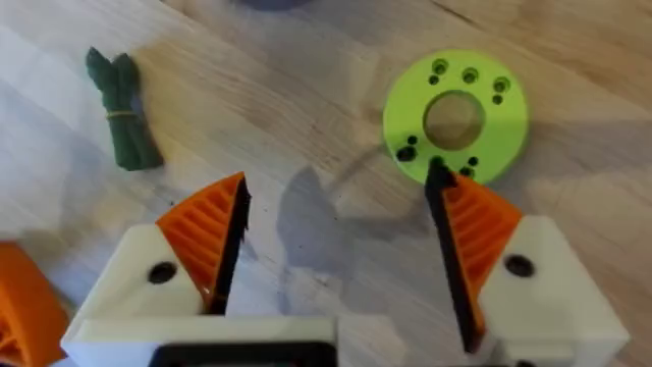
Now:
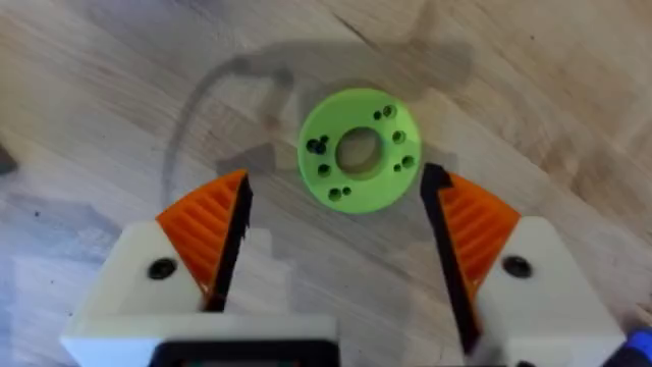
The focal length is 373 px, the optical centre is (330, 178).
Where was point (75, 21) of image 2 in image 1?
[214, 42]
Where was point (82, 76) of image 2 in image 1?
[215, 85]
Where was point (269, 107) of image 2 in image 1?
[369, 98]
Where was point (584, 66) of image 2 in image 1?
out of view
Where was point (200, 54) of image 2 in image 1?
[307, 56]
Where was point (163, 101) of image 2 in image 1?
[275, 100]
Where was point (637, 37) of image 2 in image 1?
out of view
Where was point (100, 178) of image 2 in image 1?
[222, 172]
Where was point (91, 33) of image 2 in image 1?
[224, 49]
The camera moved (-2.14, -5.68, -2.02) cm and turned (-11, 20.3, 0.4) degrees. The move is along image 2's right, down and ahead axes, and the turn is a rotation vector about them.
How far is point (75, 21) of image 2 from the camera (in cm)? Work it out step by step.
Match in image 1: (214, 42)
Lens distortion: small
Without the rotation = (214, 42) rotated by (11, -20.3, -0.4) degrees = (16, -88)
Disparity in y = -88 - 21 = -109 px
Pixels from centre = -88 - 178 = -266 px
Depth = (focal length * move down - pixels from centre * move ahead) / disparity = (373 * (-5.68) - (-266) * (-2.02)) / (-109) = (-2118.64 - 537.32) / (-109) = -2655.96 / (-109) = 24.4 cm
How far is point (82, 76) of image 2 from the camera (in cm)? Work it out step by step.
Match in image 1: (215, 85)
Lens distortion: small
Without the rotation = (215, 85) rotated by (11, -20.3, -0.4) degrees = (25, -25)
Disparity in y = -25 - 76 = -101 px
Pixels from centre = -25 - 178 = -203 px
Depth = (focal length * move down - pixels from centre * move ahead) / disparity = (373 * (-5.68) - (-203) * (-2.02)) / (-101) = (-2118.64 - 410.06) / (-101) = -2528.7 / (-101) = 25.0 cm
